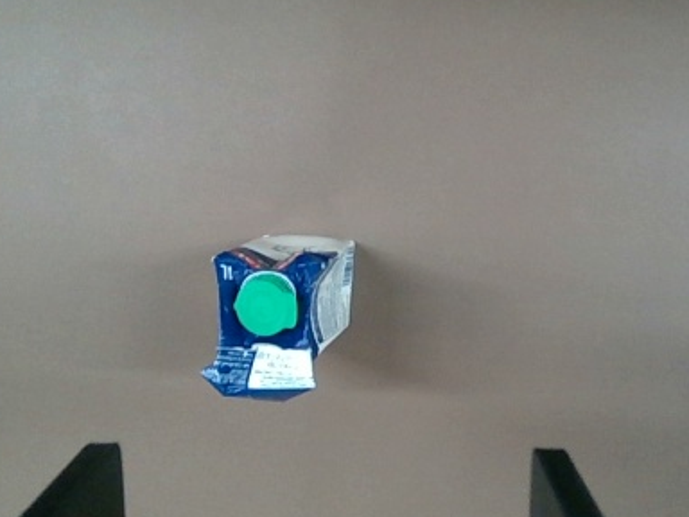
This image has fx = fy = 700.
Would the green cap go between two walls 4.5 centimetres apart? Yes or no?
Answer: yes
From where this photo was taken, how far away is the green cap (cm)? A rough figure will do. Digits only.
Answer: 37
